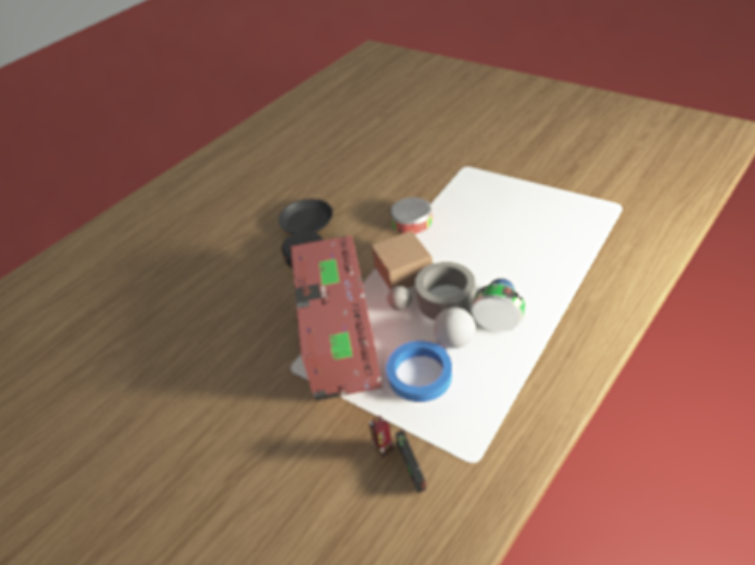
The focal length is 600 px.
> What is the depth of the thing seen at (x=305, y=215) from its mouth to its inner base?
Around 0.015 metres
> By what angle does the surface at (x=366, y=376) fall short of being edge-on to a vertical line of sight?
Around 0 deg
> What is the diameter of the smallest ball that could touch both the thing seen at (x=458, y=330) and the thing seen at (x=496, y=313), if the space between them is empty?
Around 0.009 metres
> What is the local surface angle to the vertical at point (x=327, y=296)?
Around 90 deg
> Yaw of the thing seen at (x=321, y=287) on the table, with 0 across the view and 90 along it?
Around 80 deg
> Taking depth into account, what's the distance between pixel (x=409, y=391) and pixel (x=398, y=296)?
Around 0.188 metres
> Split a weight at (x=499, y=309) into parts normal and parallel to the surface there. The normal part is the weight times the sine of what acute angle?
Around 1 deg
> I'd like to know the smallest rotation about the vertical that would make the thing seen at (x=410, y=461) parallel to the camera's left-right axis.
Around 71 deg
